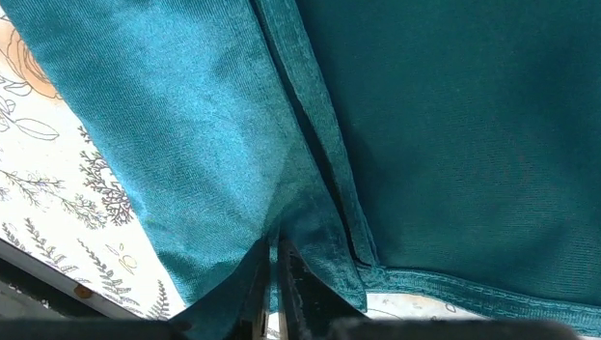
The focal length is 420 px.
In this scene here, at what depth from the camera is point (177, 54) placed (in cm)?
12.0

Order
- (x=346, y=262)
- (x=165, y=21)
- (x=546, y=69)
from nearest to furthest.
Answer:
1. (x=546, y=69)
2. (x=165, y=21)
3. (x=346, y=262)

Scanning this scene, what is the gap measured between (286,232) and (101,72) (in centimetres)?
7.9

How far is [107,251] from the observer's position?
184 mm

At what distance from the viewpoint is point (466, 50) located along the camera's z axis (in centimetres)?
9.9

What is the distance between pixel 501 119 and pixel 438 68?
2.0 centimetres

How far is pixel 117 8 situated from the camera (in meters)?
0.118

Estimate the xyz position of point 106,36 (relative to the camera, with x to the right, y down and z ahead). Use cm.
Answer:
(-5.8, -4.0, 12.3)

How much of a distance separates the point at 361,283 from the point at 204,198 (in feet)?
0.204

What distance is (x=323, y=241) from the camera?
0.460 feet

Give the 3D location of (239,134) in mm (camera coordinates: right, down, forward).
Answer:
(-19, -11, 128)

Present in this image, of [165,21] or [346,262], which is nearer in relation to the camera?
[165,21]

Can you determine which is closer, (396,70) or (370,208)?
(396,70)

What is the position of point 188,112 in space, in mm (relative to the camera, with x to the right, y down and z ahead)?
(-35, -18, 129)

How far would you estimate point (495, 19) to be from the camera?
94 mm

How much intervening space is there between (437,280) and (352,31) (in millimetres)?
81

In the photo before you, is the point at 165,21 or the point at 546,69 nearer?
the point at 546,69

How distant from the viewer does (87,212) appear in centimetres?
17.4

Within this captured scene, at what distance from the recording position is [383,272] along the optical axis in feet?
0.457

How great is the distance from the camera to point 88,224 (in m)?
0.178

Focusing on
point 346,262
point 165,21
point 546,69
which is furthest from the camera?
point 346,262

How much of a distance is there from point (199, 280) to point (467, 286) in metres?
0.099

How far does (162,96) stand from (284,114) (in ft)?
0.130
